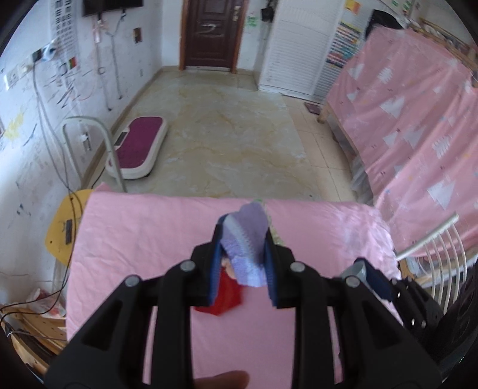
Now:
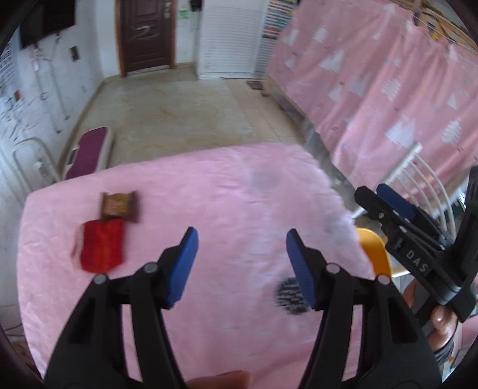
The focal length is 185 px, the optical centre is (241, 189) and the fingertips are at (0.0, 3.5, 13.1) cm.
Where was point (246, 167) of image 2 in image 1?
[346, 227]
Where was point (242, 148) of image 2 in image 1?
[343, 208]
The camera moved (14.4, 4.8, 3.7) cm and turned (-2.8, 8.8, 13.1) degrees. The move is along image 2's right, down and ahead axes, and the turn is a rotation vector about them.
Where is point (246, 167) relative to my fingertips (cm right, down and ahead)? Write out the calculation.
In image 1: (346, 227)
Lens distortion: too large to triangulate
Depth by eye ≈ 27.9 cm
Right of the camera = (x - centre x) * depth / focal length = (246 - 241) * 27.9 / 185 = 0.8 cm
Down from the camera = (y - centre y) * depth / focal length = (167 - 189) * 27.9 / 185 = -3.3 cm
Offset = (right, down, depth) - fingertips = (0.8, -3.3, 27.9) - (0.0, 3.5, 13.1) = (0.8, -6.8, 14.8) cm
Is that point where the fingertips would close? no
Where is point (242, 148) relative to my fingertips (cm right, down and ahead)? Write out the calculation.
In image 1: (343, 208)
Lens distortion: too large to triangulate
Depth by eye ≈ 29.9 cm
Right of the camera = (x - centre x) * depth / focal length = (242 - 241) * 29.9 / 185 = 0.2 cm
Down from the camera = (y - centre y) * depth / focal length = (148 - 189) * 29.9 / 185 = -6.6 cm
Offset = (right, down, depth) - fingertips = (0.2, -6.6, 29.9) - (0.0, 3.5, 13.1) = (0.2, -10.1, 16.8) cm
Is that point where the fingertips would close? no
